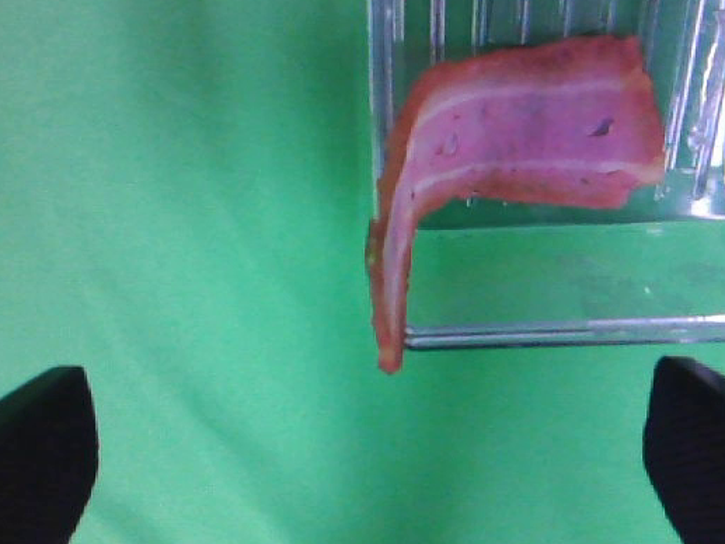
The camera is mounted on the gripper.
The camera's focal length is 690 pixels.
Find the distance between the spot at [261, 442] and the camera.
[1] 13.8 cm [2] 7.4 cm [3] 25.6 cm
[3] 25.6 cm
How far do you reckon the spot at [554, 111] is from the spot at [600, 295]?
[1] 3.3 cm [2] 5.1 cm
[2] 5.1 cm
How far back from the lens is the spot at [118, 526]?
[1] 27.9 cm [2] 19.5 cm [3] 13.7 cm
[1] 27.9 cm
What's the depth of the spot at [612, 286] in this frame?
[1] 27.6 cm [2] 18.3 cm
[2] 18.3 cm
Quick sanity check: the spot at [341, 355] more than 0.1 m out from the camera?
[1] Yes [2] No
[1] Yes
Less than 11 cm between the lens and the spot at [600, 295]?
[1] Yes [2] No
[2] No
